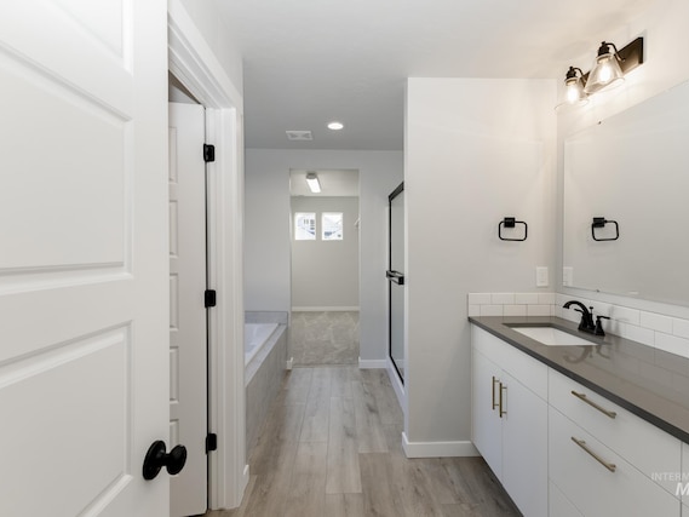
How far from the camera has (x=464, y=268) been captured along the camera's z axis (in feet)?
7.68

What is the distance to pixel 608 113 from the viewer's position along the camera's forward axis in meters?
1.90

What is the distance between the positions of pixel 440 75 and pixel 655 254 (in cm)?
155

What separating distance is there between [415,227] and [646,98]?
4.16ft

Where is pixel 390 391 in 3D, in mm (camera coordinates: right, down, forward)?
(437, 1256, 3455)

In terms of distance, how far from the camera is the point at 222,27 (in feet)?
5.66

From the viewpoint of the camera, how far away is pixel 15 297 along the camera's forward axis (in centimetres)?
50

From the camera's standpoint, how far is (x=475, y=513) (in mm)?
1843

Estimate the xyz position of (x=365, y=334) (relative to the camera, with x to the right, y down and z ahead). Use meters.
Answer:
(0.24, 0.86, 4.14)

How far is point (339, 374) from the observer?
3957 mm

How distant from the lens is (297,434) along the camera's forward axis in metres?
2.68

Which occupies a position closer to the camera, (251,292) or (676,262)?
(676,262)

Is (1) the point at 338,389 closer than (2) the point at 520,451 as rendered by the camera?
No

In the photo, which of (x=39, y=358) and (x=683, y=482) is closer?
(x=39, y=358)

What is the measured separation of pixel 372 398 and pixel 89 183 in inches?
121

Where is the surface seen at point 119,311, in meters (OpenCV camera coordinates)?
(-0.43, 0.10, 0.71)

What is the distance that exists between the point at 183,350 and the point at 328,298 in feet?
20.9

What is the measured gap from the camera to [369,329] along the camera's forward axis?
4.15 metres

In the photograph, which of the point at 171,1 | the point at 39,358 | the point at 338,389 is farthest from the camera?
the point at 338,389

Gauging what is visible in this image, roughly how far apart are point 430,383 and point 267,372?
1.38 m

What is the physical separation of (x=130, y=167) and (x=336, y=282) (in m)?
7.43

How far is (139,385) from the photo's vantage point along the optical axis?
77cm

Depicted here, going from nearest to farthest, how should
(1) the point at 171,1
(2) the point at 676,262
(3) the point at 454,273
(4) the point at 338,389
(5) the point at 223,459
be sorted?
(1) the point at 171,1, (2) the point at 676,262, (5) the point at 223,459, (3) the point at 454,273, (4) the point at 338,389
